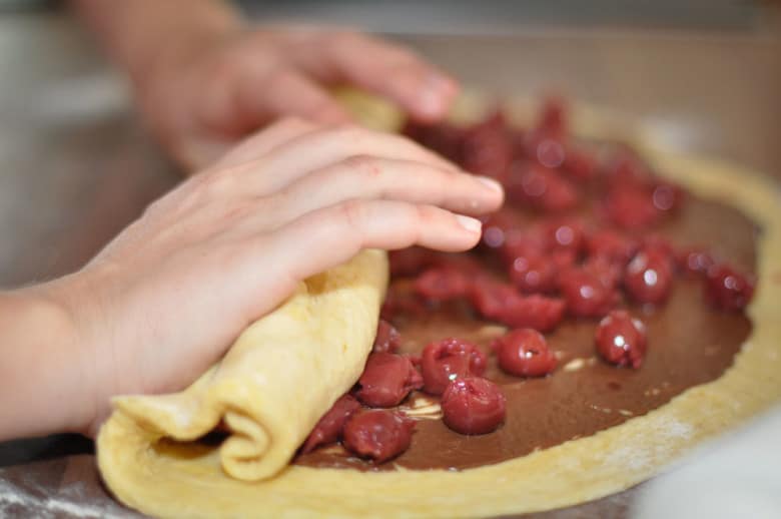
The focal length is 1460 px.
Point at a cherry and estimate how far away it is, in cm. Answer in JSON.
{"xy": [532, 312], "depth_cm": 45.6}
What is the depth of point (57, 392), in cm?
37.5
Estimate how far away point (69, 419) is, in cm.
38.2
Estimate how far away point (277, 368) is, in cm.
37.4
